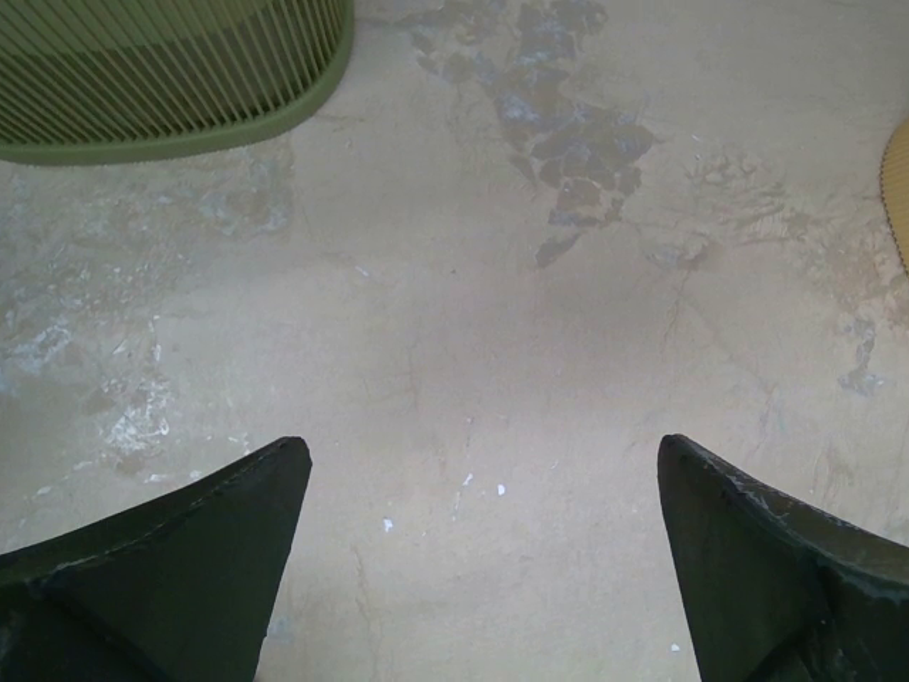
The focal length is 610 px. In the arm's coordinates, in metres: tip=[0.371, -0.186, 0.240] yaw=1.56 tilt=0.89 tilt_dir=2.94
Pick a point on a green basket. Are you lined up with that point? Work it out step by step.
Green basket: at (53, 81)
Going straight down, the gripper lands at: (418, 398)
Offset right in the picture ≈ -0.157 m
Offset up in the picture ≈ 0.136 m
Picture right, in the arm's axes = (cos(yaw), sin(yaw)) = (cos(1.56), sin(1.56)) = (0.011, 1.000)
Picture up, in the arm's axes = (-sin(yaw), cos(yaw)) = (-1.000, 0.011)
Move = offset right * picture right + offset up * picture up = -0.157 * (0.011, 1.000) + 0.136 * (-1.000, 0.011) = (-0.138, -0.156) m
Target = tip + move = (0.371, -0.186) + (-0.138, -0.156) = (0.233, -0.342) m
Distance to move = sqrt((-0.138)^2 + (-0.156)^2) = 0.208 m
Lined up (within 0.02 m)? 0.208 >= 0.02, so no
